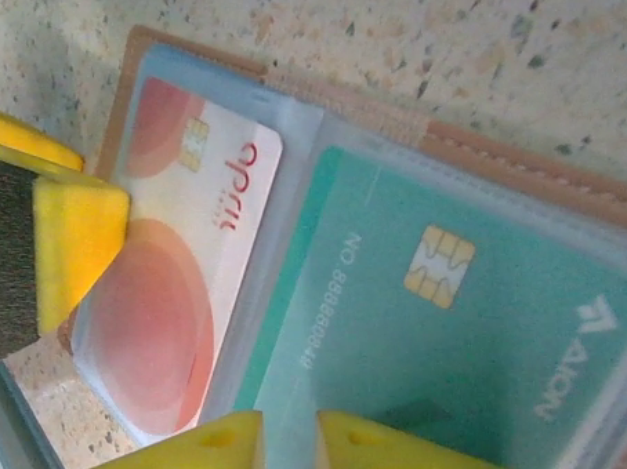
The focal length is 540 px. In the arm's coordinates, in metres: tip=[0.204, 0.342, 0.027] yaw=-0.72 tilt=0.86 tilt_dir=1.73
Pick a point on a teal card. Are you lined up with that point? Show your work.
Teal card: pixel (427, 315)
Spot straight below the gripper: (326, 423)
Offset right in the image ≈ 0.021 m
Offset up in the image ≈ 0.021 m
Image right, in the arm's axes = (cos(yaw), sin(yaw)) = (cos(-0.72), sin(-0.72)) = (0.752, -0.659)
Image up, in the arm's axes = (-sin(yaw), cos(yaw)) = (0.659, 0.752)
Move = offset right · image right + offset up · image up = 0.021 · (0.752, -0.659) + 0.021 · (0.659, 0.752) = (0.030, 0.002) m
New position = tip + move = (0.204, 0.342) + (0.030, 0.002) = (0.234, 0.344) m
Length of the move = √(0.030² + 0.002²) = 0.030 m
Lined up (within 0.02 m)? 0.030 ≥ 0.02, so no
